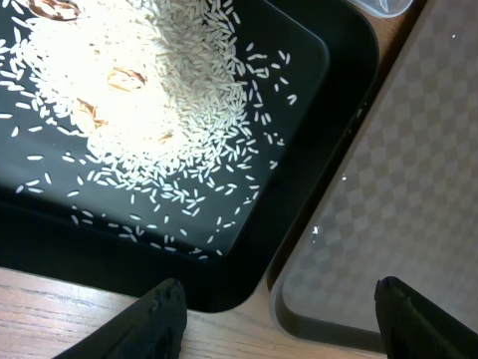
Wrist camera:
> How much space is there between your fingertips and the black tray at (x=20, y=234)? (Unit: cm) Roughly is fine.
approximately 16 centimeters
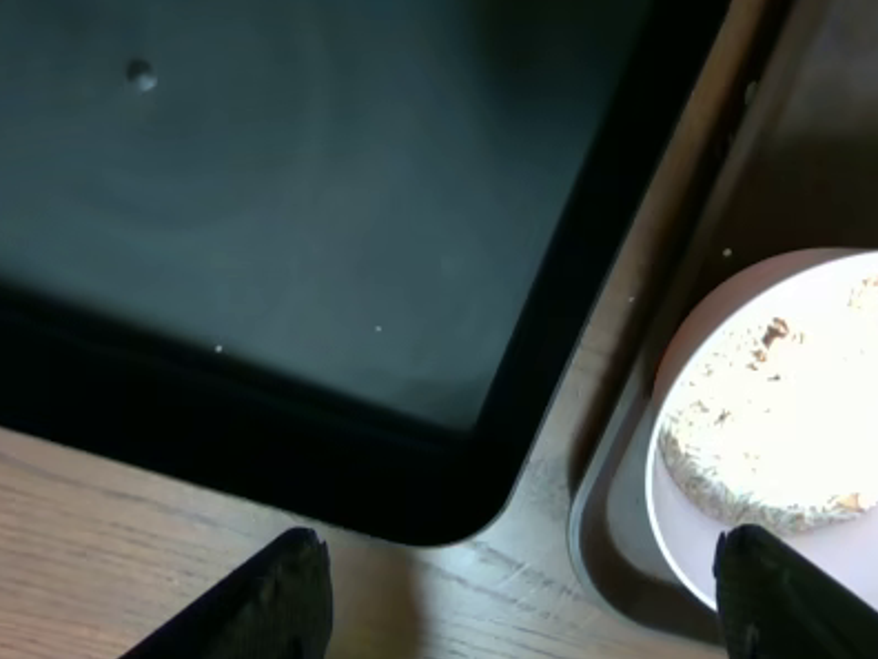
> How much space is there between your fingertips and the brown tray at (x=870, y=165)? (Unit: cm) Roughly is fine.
approximately 18 centimeters
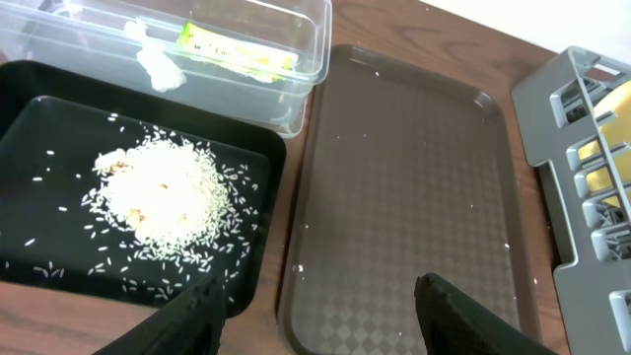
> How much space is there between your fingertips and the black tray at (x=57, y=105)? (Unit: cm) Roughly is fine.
approximately 37 centimeters
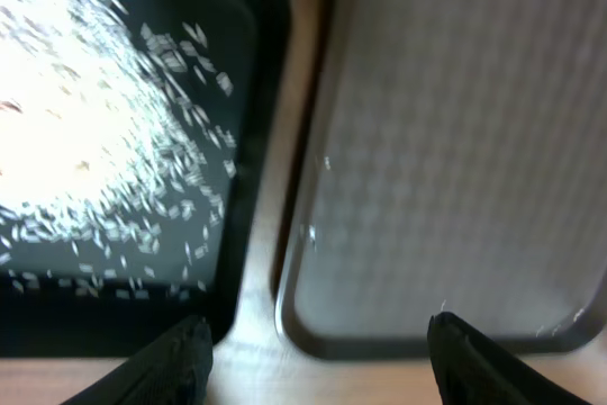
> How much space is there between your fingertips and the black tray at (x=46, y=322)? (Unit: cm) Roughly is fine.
approximately 17 centimeters
